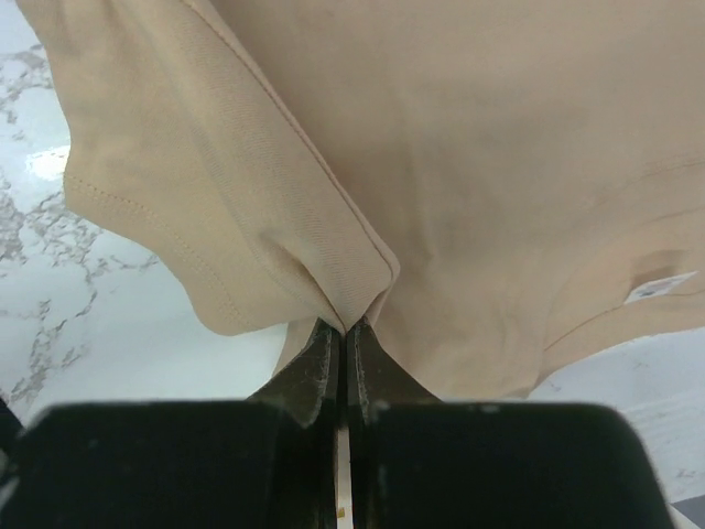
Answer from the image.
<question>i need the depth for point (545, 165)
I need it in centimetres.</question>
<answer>Approx. 19.2 centimetres</answer>
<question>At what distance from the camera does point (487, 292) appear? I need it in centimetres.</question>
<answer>Approx. 21.8 centimetres</answer>
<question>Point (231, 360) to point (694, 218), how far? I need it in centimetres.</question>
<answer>Approx. 24.5 centimetres</answer>
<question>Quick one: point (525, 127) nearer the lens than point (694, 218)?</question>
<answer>Yep</answer>
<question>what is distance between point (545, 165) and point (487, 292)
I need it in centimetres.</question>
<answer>Approx. 6.6 centimetres</answer>
